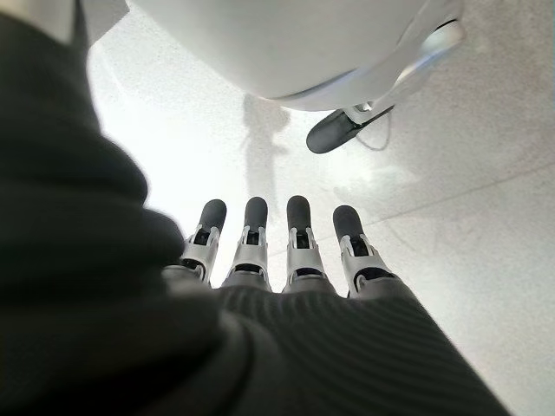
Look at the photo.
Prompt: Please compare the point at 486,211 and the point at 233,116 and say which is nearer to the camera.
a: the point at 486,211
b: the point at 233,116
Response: a

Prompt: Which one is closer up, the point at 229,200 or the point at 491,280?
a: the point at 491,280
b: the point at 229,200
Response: a

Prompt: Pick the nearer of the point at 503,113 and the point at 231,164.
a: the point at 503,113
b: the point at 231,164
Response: a

